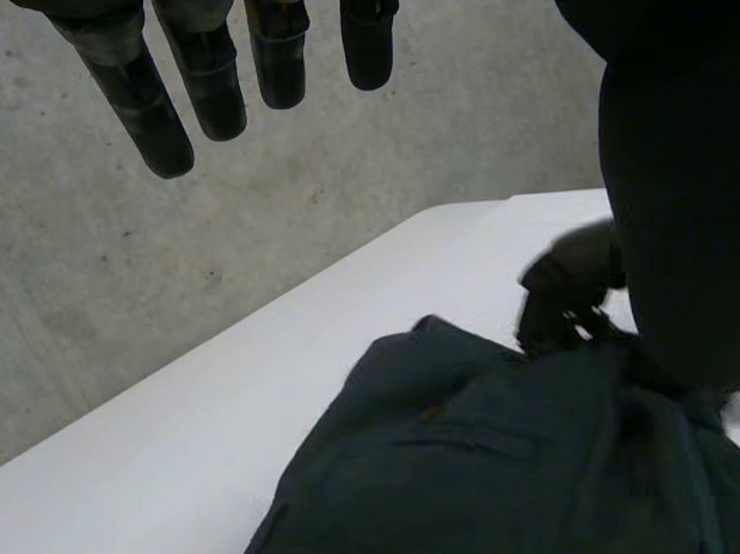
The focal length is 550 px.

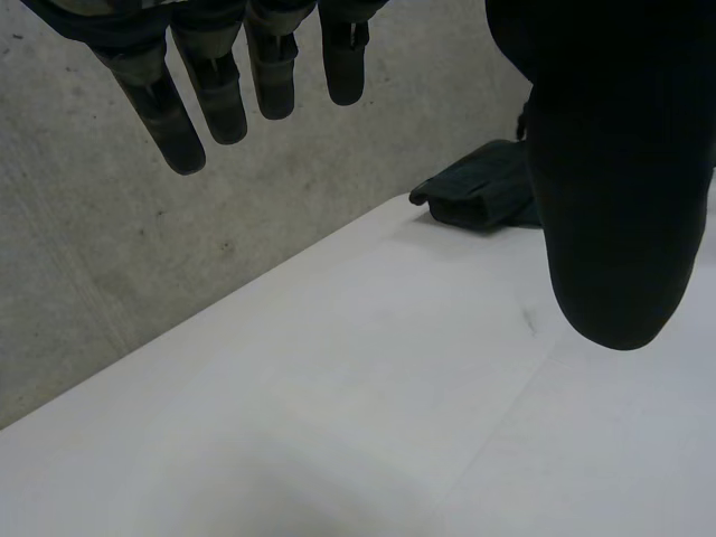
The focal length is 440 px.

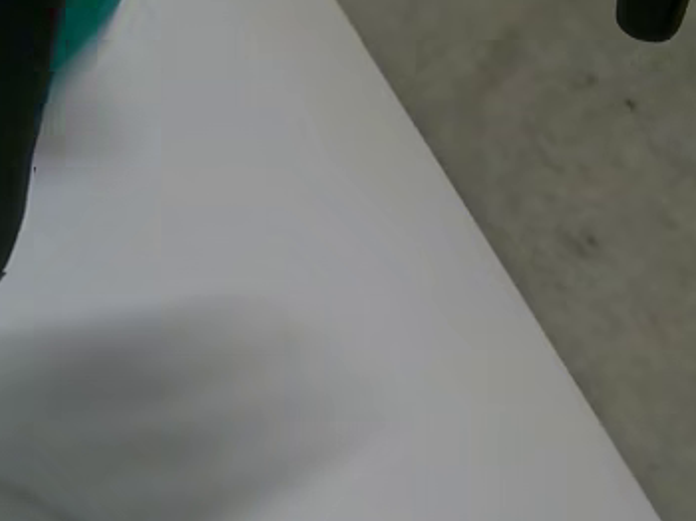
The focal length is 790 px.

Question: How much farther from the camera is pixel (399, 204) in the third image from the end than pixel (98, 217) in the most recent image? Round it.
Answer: 64 centimetres.

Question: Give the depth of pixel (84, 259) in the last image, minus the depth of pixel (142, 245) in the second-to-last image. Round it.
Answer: -34 centimetres.

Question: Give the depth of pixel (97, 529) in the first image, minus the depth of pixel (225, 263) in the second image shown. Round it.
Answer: -33 centimetres.

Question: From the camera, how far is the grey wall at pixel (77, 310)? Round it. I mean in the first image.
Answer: 64 centimetres.

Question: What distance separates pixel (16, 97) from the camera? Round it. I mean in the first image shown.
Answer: 59 centimetres.

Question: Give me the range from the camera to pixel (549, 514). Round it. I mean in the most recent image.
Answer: 48 centimetres.

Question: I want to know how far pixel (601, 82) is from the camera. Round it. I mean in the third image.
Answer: 64 centimetres.

